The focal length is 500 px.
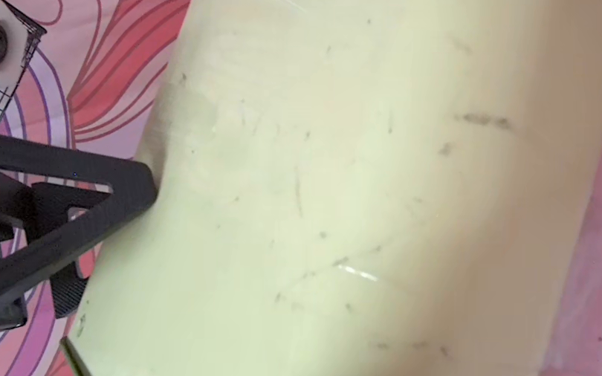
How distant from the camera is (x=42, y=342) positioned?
600 mm

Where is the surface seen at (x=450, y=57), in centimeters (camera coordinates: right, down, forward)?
(3.0, -2.4, 9.9)

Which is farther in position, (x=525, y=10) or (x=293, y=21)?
(x=293, y=21)

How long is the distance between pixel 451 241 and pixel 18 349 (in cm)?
62.7

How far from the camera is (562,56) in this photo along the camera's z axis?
0.101m

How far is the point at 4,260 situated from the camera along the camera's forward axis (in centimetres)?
19.4

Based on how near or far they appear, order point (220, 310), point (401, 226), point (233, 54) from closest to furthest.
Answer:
point (401, 226) < point (220, 310) < point (233, 54)

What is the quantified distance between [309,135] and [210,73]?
8.8 cm

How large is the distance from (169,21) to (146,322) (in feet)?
1.834

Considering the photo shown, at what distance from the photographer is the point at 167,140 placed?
217 mm

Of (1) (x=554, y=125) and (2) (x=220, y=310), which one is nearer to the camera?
(1) (x=554, y=125)

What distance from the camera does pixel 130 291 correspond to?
19.4 centimetres

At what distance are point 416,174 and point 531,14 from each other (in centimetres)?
3.8

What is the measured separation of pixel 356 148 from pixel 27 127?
0.583 meters

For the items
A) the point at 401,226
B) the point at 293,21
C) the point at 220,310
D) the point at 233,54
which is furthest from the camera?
the point at 233,54

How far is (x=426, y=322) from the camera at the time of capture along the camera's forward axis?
9.1cm

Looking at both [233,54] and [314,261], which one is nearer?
[314,261]

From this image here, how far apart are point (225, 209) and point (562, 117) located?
0.316 feet

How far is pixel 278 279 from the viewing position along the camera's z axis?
0.383ft

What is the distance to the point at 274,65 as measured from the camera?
6.31 inches

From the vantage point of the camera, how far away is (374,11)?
0.402ft

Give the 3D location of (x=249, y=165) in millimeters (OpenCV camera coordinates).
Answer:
(-15, -6, 152)

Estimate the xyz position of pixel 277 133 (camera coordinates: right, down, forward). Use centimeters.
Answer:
(-0.6, -1.4, 14.4)
